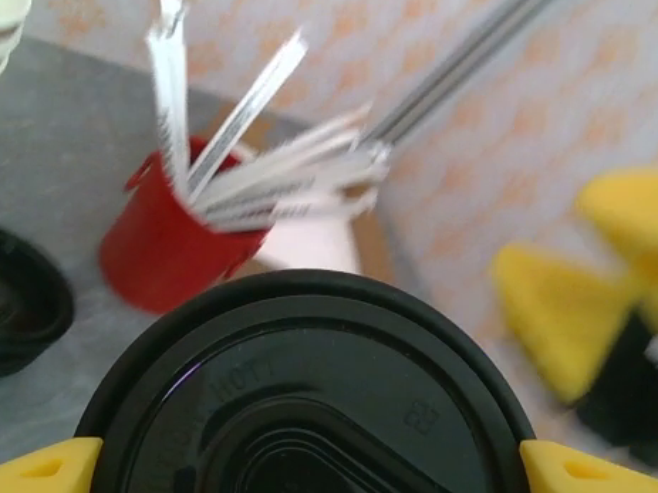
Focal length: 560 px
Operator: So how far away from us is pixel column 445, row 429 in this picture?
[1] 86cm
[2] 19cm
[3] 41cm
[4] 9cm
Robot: 4
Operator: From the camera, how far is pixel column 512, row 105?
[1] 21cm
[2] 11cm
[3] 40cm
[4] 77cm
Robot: 4
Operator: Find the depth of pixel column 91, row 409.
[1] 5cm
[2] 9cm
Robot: 2
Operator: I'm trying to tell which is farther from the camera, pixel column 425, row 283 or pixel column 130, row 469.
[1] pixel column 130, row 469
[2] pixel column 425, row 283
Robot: 2
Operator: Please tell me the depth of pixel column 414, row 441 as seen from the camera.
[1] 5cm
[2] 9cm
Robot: 2
